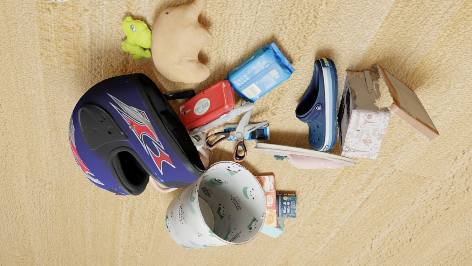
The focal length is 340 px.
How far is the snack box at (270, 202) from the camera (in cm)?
103.3
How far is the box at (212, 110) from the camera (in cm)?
85.9
